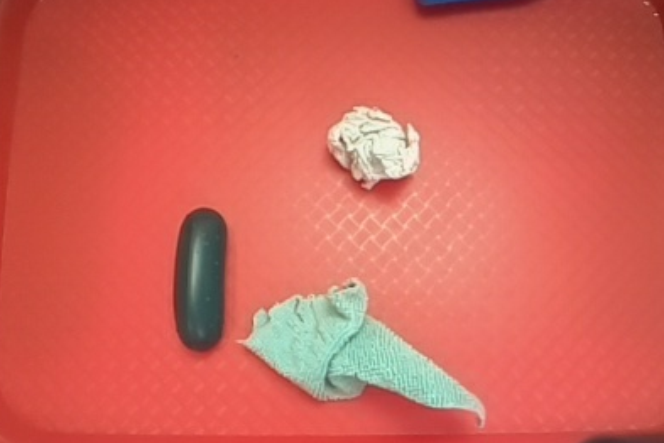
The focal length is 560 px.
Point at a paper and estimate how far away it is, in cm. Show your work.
Position in the image: (374, 146)
Endpoints: (345, 114), (407, 176)
Size in pixels = √((407 − 345)² + (176 − 114)²) = 88 px
Real size ≈ 4.7 cm
Distance from the camera = focal length × real size / size in pixels = 560 × 4.7 / 88 = 29.9 cm
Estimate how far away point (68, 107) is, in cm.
30.1
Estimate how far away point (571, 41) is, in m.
0.31
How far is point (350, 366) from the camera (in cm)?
27.5
